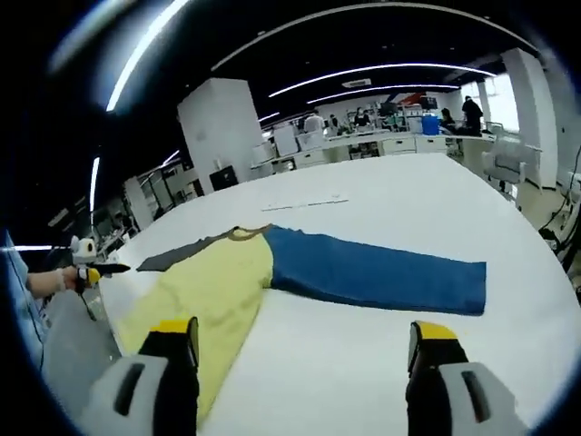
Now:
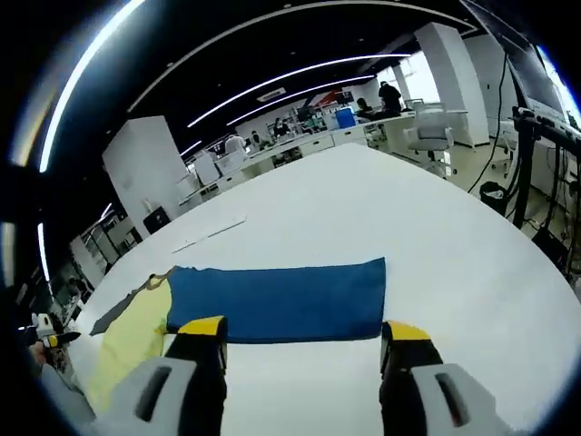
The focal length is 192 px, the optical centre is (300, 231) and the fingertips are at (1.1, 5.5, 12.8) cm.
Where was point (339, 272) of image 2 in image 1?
[453, 265]
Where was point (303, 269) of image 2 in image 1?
[423, 255]
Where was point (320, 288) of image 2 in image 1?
[439, 273]
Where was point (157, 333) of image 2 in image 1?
[256, 286]
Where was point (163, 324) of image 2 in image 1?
[267, 278]
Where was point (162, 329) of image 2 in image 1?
[263, 282]
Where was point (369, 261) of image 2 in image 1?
[475, 262]
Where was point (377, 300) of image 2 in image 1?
[481, 293]
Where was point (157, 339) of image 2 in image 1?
[256, 291]
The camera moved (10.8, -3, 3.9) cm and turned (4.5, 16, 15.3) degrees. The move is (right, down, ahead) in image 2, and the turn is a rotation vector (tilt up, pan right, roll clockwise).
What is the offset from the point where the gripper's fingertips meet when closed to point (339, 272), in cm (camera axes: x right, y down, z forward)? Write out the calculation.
Match in image 1: (453, 265)
Lens distortion: too large to triangulate
Depth ≈ 20.3 cm
Right of the camera ≈ 4.2 cm
Down from the camera ≈ 4.5 cm
Offset = (right, down, depth) - fingertips = (4.2, 4.5, 20.3) - (1.1, 5.5, 12.8) = (3.1, -1.0, 7.5) cm
Is that point where the fingertips would close? no
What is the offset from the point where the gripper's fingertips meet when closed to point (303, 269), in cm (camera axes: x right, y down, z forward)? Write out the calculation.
Match in image 1: (423, 255)
Lens distortion: too large to triangulate
Depth ≈ 23.1 cm
Right of the camera = (x - centre x) * depth / focal length = (303 - 300) * 23.1 / 192 = 0.4 cm
Down from the camera = (y - centre y) * depth / focal length = (269 - 231) * 23.1 / 192 = 4.6 cm
Offset = (right, down, depth) - fingertips = (0.4, 4.6, 23.1) - (1.1, 5.5, 12.8) = (-0.7, -0.9, 10.3) cm
Is that point where the fingertips would close? no
